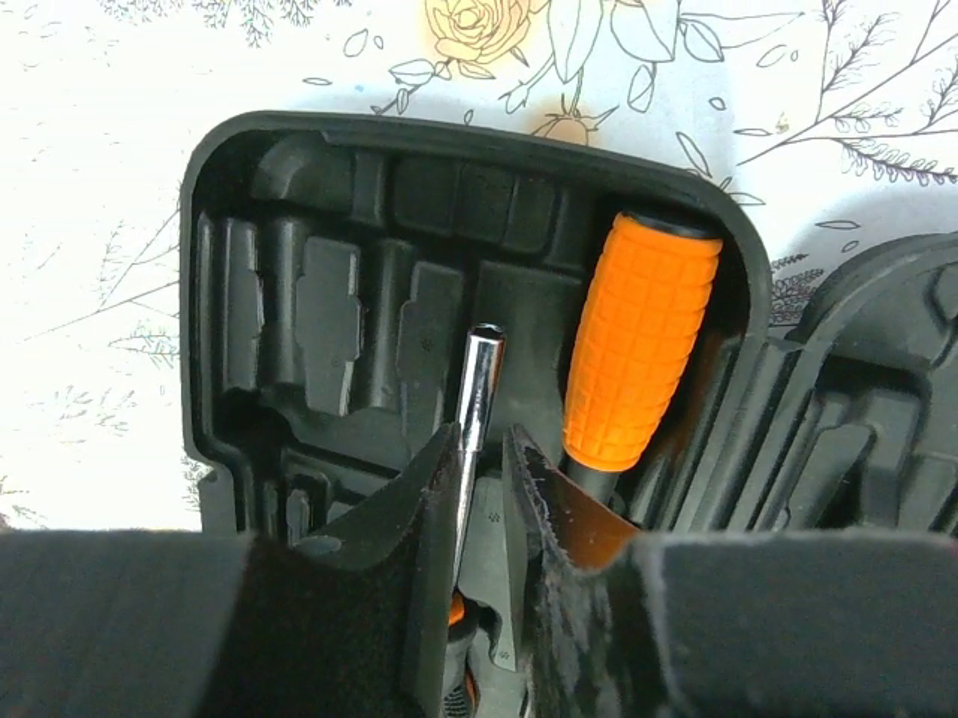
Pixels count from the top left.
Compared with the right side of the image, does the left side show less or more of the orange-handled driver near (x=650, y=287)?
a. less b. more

a. less

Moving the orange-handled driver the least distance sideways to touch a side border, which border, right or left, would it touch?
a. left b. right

b. right

